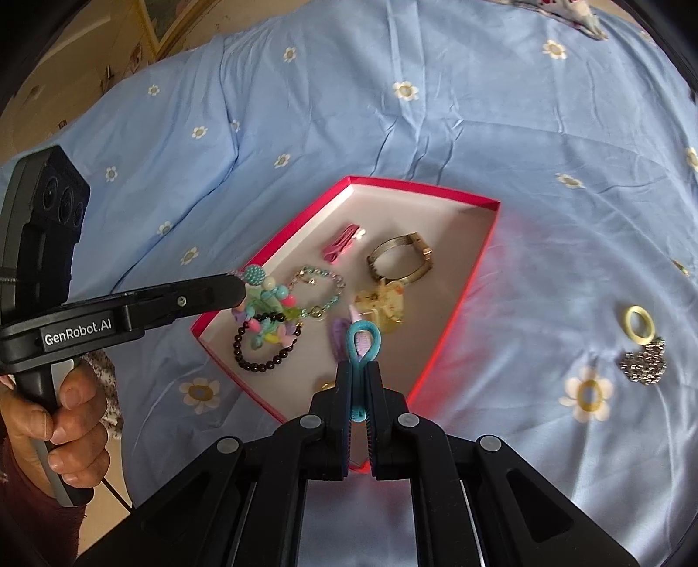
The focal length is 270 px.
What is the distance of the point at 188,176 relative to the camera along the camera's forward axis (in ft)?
1.913

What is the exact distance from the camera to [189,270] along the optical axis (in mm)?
398

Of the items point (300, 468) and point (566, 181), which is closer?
point (300, 468)

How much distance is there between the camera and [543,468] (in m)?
0.107

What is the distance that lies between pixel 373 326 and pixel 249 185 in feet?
1.850

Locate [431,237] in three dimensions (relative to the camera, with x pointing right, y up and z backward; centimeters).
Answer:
(8.1, 6.5, -27.0)

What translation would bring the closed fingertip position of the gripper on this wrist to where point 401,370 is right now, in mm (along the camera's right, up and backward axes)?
(33, -15, -58)

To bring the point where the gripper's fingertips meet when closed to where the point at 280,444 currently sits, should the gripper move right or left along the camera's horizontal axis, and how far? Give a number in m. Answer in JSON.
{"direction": "left", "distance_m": 0.022}

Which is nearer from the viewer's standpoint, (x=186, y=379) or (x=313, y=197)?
(x=186, y=379)

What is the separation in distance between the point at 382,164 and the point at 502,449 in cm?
46.7

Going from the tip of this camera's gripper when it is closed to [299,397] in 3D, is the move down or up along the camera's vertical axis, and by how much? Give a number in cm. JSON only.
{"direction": "down", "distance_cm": 3.9}

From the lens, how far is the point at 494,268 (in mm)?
226

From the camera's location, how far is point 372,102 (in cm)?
42.0

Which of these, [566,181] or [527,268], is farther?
[566,181]

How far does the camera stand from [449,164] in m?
0.352

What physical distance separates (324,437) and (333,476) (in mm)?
13

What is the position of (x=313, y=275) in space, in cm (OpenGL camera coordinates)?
(-4.3, 2.5, -27.6)

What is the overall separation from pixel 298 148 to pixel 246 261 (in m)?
0.366

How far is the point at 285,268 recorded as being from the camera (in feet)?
0.969

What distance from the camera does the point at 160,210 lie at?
53.7cm

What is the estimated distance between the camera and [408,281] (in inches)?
9.29

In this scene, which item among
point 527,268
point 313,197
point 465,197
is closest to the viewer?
point 527,268

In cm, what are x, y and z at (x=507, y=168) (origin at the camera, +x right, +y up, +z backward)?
(22.3, 19.1, -31.2)

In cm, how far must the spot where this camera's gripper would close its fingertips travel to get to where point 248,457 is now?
7.2

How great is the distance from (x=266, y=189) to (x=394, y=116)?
0.292 meters

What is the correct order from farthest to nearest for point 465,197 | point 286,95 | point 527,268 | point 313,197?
point 286,95 > point 313,197 > point 465,197 > point 527,268

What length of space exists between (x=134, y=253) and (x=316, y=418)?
0.707 metres
